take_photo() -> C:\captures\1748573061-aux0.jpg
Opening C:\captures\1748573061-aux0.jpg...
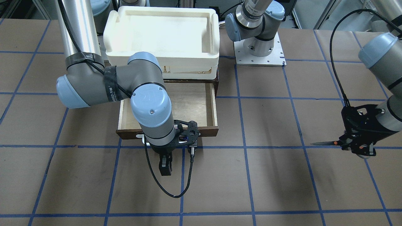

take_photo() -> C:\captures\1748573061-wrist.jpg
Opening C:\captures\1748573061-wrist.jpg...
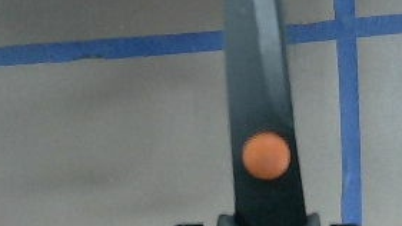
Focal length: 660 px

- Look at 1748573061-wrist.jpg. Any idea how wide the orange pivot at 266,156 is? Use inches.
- 0.4 inches
